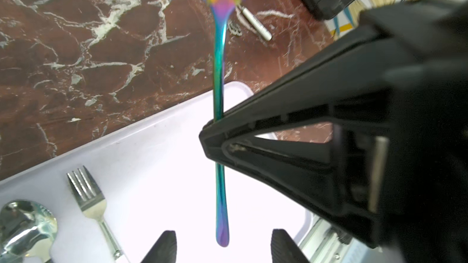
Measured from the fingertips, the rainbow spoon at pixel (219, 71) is 7.5 cm away.
